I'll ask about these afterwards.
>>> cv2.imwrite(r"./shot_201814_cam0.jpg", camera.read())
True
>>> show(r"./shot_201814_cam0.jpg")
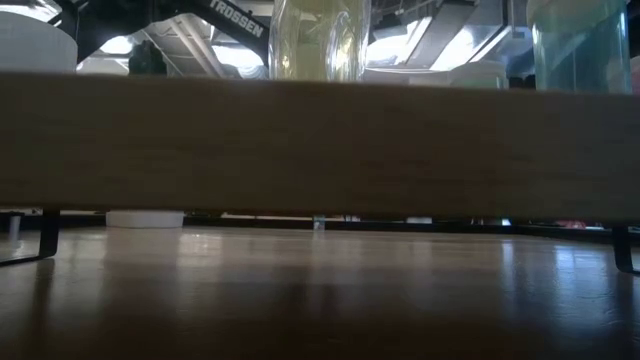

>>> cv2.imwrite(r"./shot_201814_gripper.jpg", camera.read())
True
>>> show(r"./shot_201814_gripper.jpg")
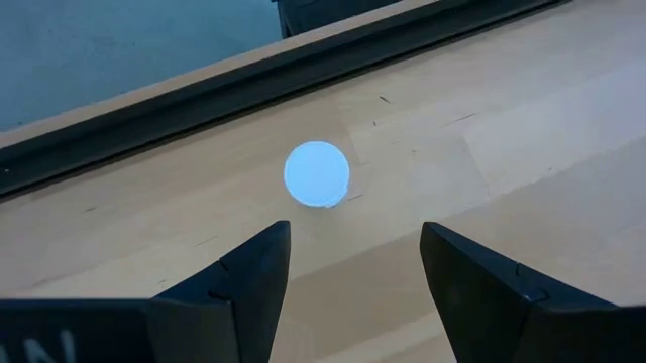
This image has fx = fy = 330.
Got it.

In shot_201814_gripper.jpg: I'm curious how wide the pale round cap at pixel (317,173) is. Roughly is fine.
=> 3 centimetres
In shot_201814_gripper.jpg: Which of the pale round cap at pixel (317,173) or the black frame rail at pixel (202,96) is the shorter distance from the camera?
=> the pale round cap
